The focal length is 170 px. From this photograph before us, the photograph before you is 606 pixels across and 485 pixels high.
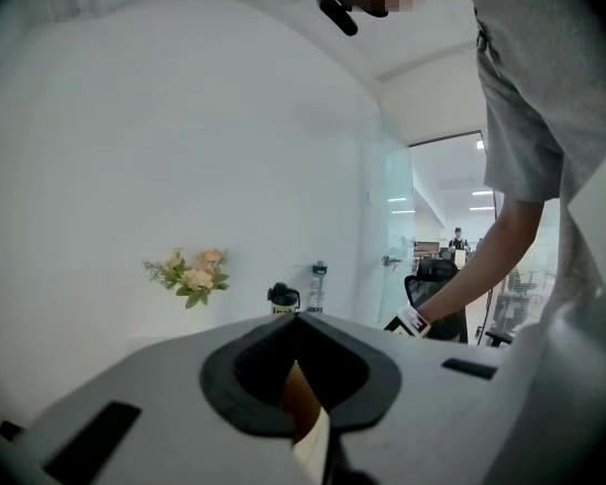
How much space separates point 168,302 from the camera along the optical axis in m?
0.413

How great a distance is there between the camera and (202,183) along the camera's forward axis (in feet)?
1.507

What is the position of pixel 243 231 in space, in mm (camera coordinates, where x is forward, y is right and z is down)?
(563, -210, -38)

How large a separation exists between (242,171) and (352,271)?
82.0cm

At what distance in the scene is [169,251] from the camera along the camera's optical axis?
16.27 inches

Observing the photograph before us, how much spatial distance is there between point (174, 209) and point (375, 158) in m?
1.318

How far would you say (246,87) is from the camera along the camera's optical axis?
1.636 ft

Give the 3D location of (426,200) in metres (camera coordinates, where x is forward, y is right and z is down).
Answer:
(3.071, 2.659, -0.866)

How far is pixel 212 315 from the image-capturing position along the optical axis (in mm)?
506

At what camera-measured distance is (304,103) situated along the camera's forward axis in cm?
69.0

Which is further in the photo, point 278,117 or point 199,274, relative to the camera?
point 278,117

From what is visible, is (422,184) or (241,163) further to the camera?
(422,184)

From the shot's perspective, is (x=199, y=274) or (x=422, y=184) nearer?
(x=199, y=274)

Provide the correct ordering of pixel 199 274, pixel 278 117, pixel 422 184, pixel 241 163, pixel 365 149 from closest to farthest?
pixel 199 274, pixel 241 163, pixel 278 117, pixel 365 149, pixel 422 184

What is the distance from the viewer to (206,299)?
1.136 feet

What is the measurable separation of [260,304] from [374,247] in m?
0.891

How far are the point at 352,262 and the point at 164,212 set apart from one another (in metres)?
0.952

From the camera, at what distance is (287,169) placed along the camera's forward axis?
0.661 meters

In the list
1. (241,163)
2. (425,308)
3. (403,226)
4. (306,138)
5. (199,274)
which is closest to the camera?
(425,308)

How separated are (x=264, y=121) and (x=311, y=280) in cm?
73.9

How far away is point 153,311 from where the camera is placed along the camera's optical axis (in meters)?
0.381

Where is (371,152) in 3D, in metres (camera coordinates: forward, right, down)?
(1.106, 0.521, -0.673)

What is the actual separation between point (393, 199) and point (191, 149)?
1425 mm
